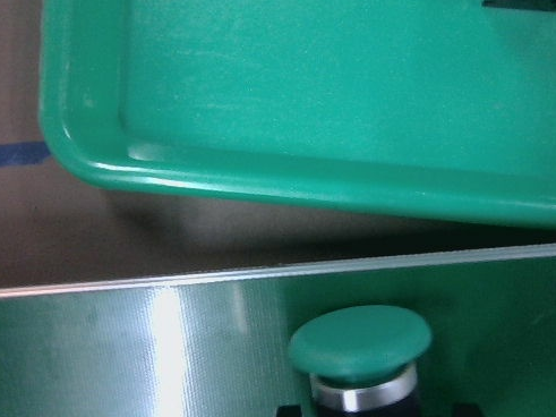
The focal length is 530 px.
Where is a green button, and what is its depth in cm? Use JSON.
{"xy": [355, 346], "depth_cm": 14.0}
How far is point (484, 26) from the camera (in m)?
0.219
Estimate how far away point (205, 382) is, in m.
0.164
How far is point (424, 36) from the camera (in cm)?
22.0
